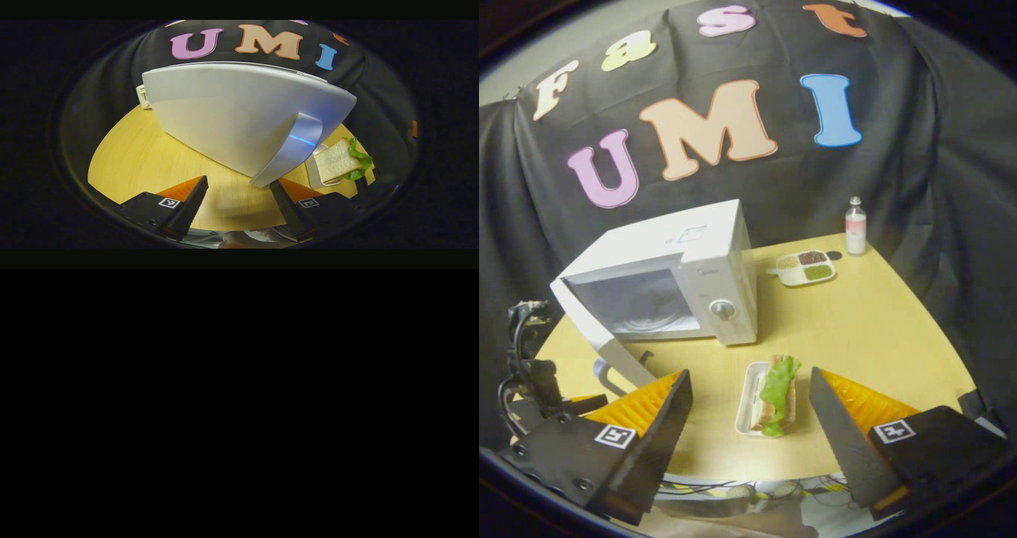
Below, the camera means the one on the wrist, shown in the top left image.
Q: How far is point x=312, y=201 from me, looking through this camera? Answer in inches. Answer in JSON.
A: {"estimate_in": 2.8}
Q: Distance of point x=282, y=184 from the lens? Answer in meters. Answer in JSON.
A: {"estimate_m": 0.120}
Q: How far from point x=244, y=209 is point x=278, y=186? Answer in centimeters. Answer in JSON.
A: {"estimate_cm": 12.4}
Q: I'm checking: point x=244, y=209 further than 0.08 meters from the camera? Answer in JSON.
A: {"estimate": true}
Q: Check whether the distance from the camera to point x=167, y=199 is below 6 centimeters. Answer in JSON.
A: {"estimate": false}
